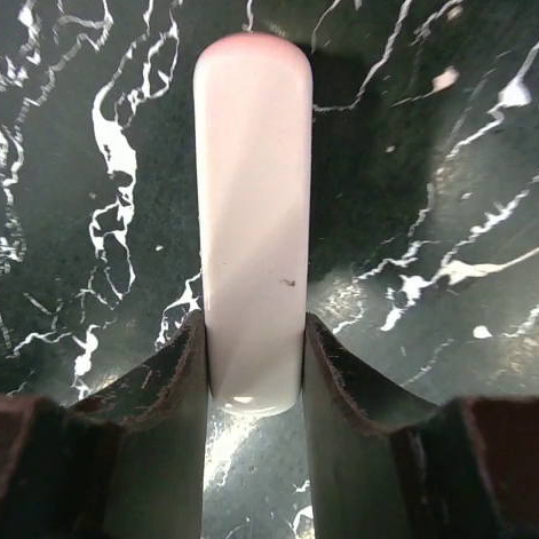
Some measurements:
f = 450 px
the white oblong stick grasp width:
2.9 cm
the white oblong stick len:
10.7 cm
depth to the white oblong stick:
11.3 cm
